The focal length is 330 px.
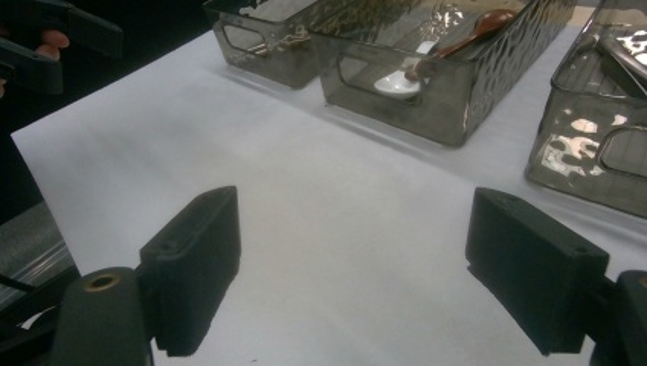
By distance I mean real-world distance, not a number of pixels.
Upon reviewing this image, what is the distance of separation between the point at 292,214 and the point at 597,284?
206 mm

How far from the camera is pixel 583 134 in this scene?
0.612 ft

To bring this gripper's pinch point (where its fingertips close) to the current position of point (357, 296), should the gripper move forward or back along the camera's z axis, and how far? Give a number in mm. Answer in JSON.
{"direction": "forward", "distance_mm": 89}

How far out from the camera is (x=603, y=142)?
7.10 inches

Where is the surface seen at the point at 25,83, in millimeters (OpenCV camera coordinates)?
(-189, -63, 209)

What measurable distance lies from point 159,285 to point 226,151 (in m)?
0.271

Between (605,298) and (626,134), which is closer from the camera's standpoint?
(605,298)

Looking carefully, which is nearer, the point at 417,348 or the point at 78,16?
the point at 417,348

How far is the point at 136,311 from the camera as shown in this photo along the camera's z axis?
55 mm

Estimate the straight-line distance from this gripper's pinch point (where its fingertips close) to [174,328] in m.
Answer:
0.064

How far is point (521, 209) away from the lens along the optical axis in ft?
0.268

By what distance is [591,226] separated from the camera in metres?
0.203

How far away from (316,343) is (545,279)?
0.147m

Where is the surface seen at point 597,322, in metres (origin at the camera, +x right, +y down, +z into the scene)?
(0.052, 0.027, 0.063)

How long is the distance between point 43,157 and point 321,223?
1.160 feet

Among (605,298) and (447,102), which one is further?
(447,102)

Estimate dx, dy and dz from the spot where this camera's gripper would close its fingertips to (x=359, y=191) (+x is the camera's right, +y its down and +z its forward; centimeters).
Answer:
(1.9, 0.0, 14.6)

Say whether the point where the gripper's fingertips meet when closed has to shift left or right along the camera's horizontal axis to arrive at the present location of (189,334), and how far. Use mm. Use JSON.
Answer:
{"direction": "left", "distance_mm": 37}

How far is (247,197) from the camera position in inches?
10.92

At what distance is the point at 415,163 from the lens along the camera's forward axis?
266mm

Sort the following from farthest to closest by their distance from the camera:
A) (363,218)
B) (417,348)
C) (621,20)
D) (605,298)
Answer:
(621,20) → (363,218) → (417,348) → (605,298)

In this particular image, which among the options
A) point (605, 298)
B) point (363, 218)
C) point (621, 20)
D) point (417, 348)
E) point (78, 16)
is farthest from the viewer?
point (621, 20)

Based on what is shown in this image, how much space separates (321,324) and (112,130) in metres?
0.352

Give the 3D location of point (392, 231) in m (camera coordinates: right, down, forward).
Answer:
(0.048, 0.033, 0.228)

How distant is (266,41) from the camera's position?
0.350 m

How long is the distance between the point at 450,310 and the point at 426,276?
23 millimetres

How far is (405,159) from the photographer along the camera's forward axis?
0.272 metres
